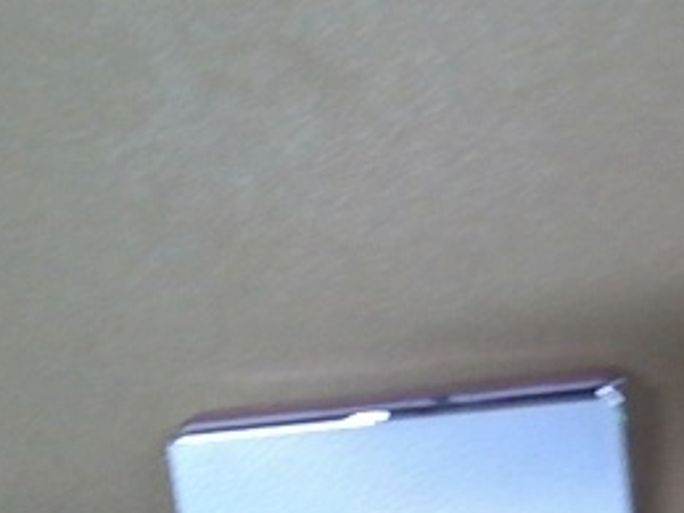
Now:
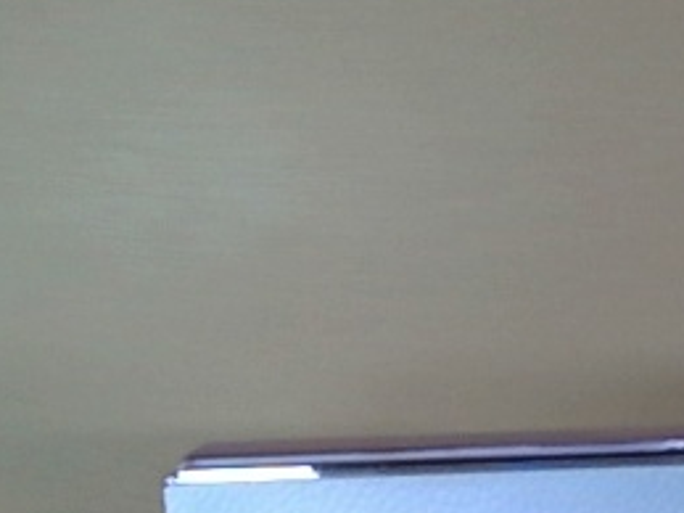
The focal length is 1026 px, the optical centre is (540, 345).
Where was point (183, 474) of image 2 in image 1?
moved
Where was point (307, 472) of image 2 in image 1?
moved
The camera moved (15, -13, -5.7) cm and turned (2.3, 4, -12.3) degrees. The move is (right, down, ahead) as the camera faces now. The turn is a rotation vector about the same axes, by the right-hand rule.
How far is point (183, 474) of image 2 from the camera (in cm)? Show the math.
In image 1: it moved, so can't triangulate
Depth ~ 13.6 cm
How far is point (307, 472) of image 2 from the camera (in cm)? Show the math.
In image 1: it moved, so can't triangulate
Depth ~ 13.5 cm
